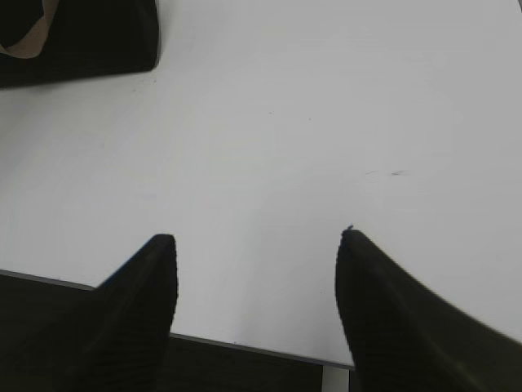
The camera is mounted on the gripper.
the bag near (x=53, y=40) left or right of hand = left
the bag near (x=53, y=40) depth (from camera) = 41.0 centimetres
Own-frame vertical gripper shift toward the bag near (x=53, y=40) = up
